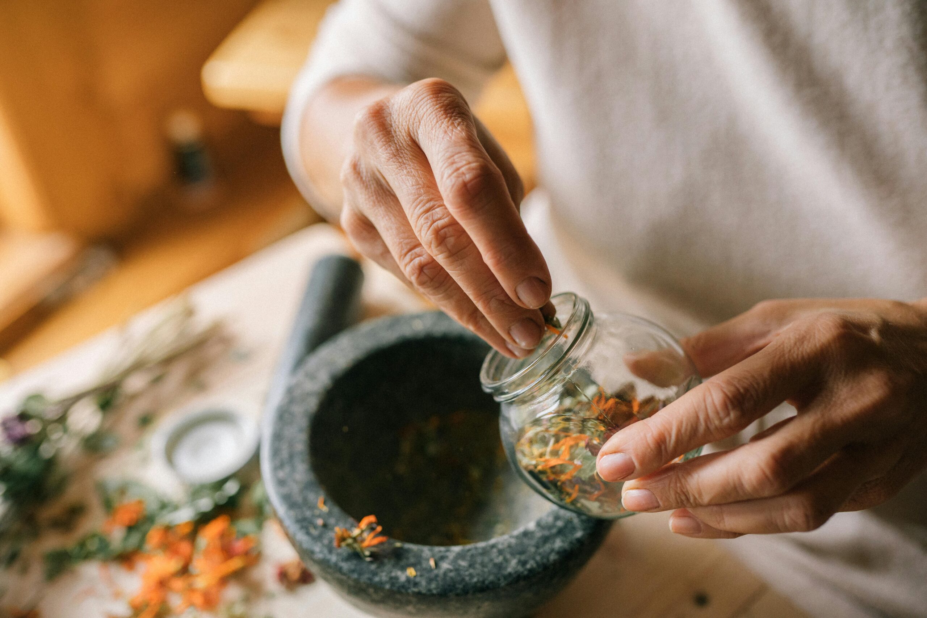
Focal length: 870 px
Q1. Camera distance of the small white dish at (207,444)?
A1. 47.8 centimetres or so.

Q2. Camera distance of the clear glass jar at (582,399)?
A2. 32.6 centimetres or so.

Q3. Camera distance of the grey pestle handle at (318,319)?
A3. 48.7 centimetres or so.

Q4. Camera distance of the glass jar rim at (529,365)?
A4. 32.4 centimetres or so.

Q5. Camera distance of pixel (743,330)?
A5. 34.8 centimetres or so.

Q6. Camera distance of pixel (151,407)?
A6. 50.8 centimetres or so.

